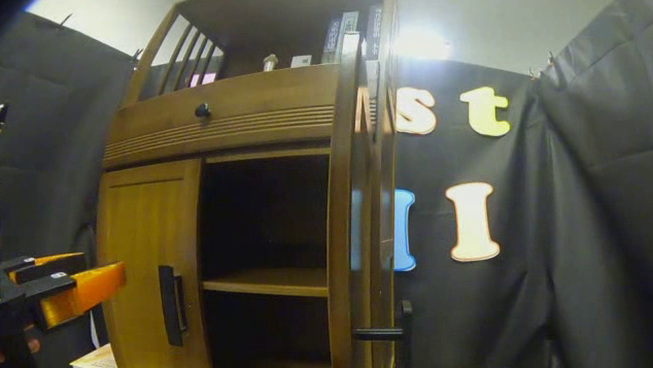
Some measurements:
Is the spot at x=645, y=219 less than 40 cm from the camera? No.
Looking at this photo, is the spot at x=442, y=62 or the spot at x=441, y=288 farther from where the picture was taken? The spot at x=442, y=62.
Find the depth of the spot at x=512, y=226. Approximately 102.4 cm.
